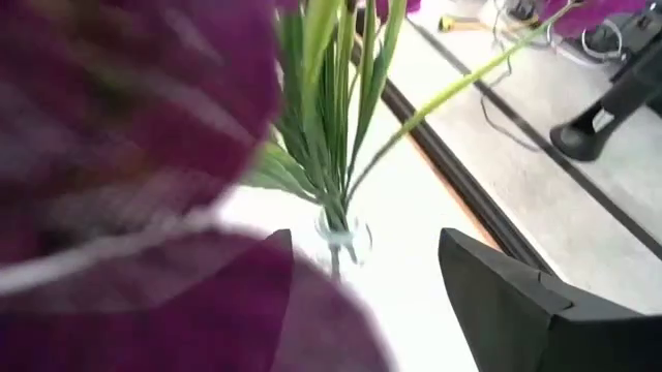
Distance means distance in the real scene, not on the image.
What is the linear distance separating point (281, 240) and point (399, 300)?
26.9cm

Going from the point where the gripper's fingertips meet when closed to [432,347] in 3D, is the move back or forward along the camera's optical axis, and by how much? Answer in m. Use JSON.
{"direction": "forward", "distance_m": 0.203}

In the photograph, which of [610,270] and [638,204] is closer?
[610,270]

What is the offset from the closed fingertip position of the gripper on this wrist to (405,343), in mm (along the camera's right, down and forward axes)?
(56, 128, 201)

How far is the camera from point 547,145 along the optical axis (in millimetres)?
1724

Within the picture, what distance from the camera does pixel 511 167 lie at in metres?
1.60

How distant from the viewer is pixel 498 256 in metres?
0.08

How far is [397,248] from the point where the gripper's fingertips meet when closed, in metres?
0.26

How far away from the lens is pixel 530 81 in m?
2.00

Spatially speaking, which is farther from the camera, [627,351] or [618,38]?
[618,38]

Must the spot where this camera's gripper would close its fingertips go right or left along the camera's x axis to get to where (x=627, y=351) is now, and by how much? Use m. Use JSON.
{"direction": "right", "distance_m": 0.029}

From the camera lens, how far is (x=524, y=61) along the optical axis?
6.865 ft

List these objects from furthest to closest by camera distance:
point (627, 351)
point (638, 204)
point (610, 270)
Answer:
point (638, 204) → point (610, 270) → point (627, 351)

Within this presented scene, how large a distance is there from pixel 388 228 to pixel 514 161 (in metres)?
1.51

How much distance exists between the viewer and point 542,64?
2113 mm

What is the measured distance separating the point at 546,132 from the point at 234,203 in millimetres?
1918

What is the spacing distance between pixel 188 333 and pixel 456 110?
6.161 feet

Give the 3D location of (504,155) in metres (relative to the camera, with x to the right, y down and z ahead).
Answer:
(0.831, -0.155, 1.632)

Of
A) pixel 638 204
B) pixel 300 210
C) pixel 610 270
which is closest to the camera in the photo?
pixel 300 210

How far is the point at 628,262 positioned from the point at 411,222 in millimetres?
1610

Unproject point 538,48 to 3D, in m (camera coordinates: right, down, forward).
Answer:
(1.356, -0.927, 2.202)

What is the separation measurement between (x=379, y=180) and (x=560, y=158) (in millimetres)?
1697

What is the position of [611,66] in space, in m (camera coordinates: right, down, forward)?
(1.855, -0.808, 2.212)

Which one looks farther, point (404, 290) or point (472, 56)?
point (472, 56)

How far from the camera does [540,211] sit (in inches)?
58.64

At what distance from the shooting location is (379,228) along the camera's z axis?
36.7 cm

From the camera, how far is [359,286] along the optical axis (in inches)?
12.99
